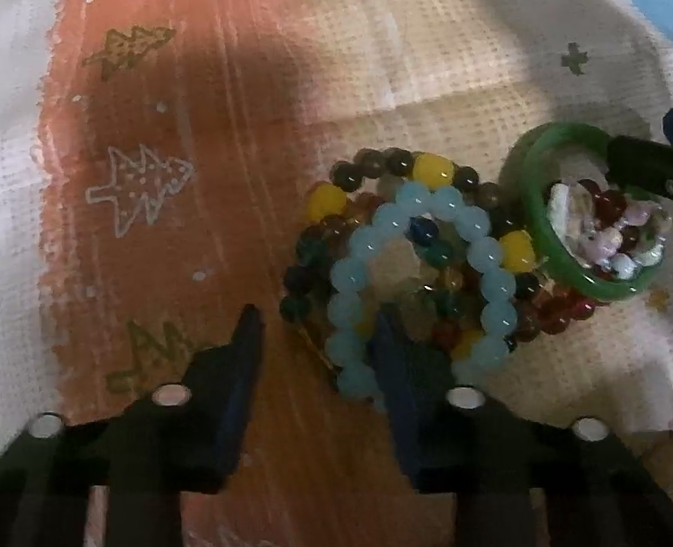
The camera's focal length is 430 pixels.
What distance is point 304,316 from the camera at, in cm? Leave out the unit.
13.2
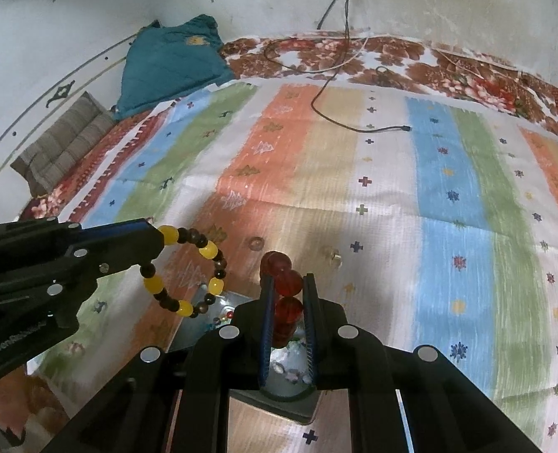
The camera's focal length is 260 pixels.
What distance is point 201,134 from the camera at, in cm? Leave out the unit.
51.8
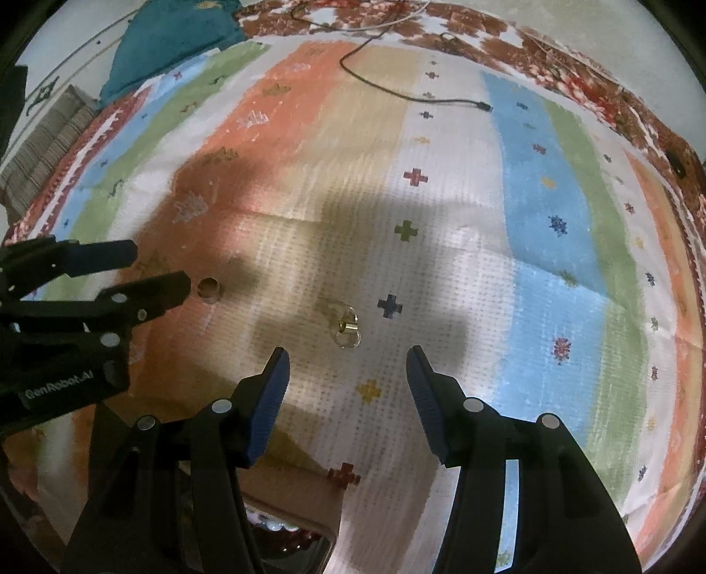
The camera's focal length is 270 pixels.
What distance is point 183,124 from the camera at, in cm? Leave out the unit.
25.4
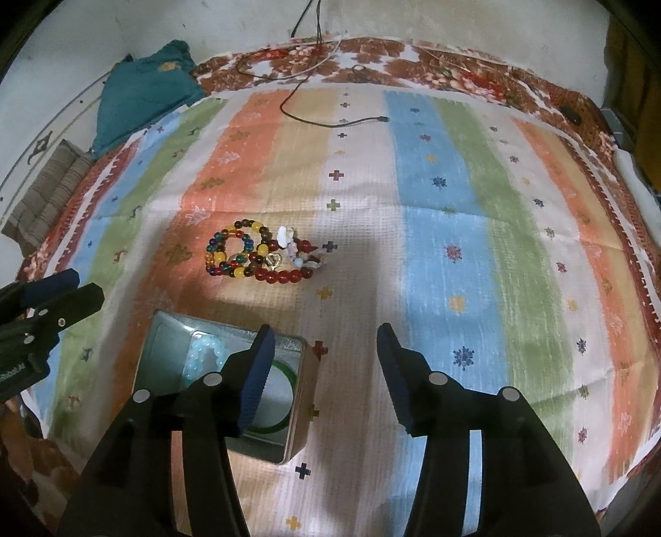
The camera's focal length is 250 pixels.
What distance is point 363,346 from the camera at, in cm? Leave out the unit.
22.0
